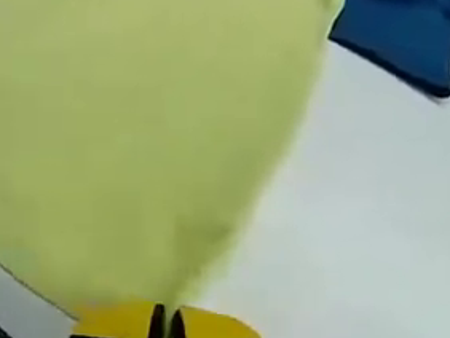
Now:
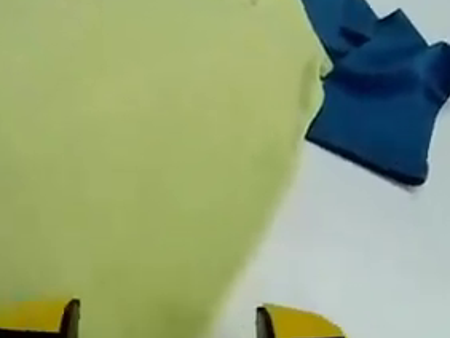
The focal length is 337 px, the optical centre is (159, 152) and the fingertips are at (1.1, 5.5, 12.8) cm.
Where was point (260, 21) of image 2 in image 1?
out of view
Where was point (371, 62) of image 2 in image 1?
out of view
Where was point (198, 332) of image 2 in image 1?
[219, 250]
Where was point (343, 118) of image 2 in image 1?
[366, 22]
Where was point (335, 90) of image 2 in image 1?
out of view
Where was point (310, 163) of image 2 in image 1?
[335, 63]
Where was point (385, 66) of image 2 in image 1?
out of view
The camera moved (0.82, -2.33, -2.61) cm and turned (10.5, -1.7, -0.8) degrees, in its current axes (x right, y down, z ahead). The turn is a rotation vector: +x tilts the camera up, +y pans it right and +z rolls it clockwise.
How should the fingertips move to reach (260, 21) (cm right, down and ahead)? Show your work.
In image 1: out of view, so can't triangulate
Depth by eye ≈ 25.0 cm
Right of the camera ≈ 8.2 cm
Down from the camera ≈ -10.6 cm
From the fingertips = (right, down, depth) - fingertips = (8.2, -10.6, 25.0) - (1.1, 5.5, 12.8) = (7.1, -16.1, 12.2) cm
Between the fingers? no
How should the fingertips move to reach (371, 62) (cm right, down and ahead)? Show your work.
In image 1: out of view, so can't triangulate
Depth by eye ≈ 21.2 cm
Right of the camera ≈ 16.0 cm
Down from the camera ≈ -6.8 cm
From the fingertips = (right, down, depth) - fingertips = (16.0, -6.8, 21.2) - (1.1, 5.5, 12.8) = (14.9, -12.3, 8.4) cm
Between the fingers? no
